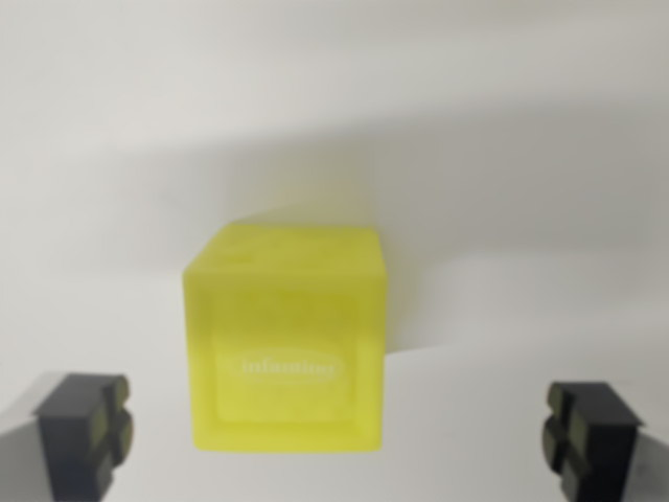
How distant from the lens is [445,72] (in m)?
0.178

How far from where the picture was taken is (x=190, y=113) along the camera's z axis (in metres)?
0.181

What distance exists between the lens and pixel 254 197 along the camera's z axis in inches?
7.42

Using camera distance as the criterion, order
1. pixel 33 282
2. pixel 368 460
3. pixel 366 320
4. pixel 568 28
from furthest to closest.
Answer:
pixel 368 460 → pixel 33 282 → pixel 568 28 → pixel 366 320

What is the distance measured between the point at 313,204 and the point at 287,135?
25mm

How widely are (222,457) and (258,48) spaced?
158 millimetres

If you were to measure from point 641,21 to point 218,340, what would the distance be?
6.63 inches

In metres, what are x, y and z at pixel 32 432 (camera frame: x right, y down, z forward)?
(-0.054, 0.031, 0.092)

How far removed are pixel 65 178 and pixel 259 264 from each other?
8.4 cm

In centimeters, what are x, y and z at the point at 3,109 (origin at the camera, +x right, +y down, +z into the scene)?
(-11.4, -4.8, 18.0)

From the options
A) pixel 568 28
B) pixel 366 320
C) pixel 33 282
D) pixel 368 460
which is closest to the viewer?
pixel 366 320

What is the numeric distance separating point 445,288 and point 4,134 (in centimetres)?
16.4

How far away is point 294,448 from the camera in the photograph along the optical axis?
6.09 inches

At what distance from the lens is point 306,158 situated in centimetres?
18.5

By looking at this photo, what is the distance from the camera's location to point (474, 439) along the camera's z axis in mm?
216

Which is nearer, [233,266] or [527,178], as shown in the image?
[233,266]

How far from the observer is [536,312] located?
201 millimetres

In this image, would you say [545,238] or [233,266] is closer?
[233,266]

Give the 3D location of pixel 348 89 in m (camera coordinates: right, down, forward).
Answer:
(0.002, -0.055, 0.179)

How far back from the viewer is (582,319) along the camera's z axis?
7.96 inches

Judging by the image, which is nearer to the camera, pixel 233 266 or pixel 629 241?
pixel 233 266

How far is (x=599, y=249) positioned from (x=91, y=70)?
7.38 inches

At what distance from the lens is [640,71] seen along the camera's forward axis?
0.178m
